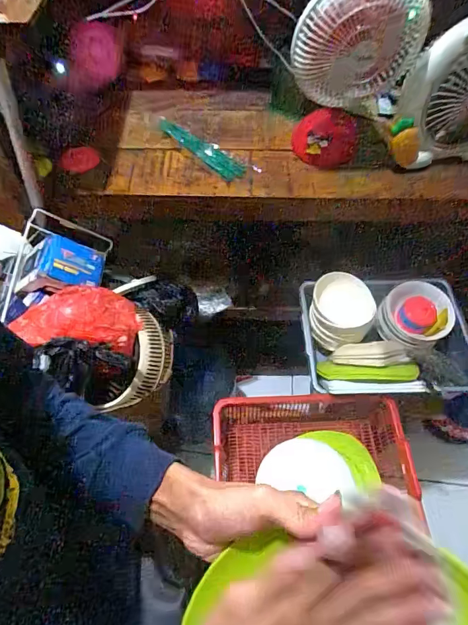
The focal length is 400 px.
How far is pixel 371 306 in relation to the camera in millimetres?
948

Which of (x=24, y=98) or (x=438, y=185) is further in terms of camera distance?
(x=438, y=185)

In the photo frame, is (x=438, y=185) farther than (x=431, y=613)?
Yes

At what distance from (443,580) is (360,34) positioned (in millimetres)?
696

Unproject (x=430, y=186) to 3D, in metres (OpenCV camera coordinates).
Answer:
(0.435, -0.278, 0.879)

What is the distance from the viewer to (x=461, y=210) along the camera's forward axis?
933 mm

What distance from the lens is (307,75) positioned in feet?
2.338

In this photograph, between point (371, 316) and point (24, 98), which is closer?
point (24, 98)

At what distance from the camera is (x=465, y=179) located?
0.868 meters

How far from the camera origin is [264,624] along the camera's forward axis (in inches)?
9.70

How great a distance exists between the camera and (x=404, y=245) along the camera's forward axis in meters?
1.014

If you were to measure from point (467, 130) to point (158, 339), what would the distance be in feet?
2.487

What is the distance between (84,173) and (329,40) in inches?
19.71

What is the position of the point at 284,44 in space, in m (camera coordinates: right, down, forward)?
(0.090, -0.476, 0.708)

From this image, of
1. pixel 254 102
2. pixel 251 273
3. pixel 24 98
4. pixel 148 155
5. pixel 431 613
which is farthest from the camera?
pixel 251 273

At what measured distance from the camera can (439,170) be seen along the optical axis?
853mm

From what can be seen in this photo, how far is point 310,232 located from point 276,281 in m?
0.169

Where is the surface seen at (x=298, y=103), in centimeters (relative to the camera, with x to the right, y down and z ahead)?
(12.8, -41.5, 79.2)

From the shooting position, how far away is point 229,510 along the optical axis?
275 mm

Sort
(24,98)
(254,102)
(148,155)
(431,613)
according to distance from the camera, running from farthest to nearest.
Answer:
1. (254,102)
2. (148,155)
3. (24,98)
4. (431,613)

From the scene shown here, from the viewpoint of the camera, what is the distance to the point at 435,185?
878mm

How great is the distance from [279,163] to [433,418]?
0.942m

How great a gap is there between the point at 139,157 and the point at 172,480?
2.268 feet
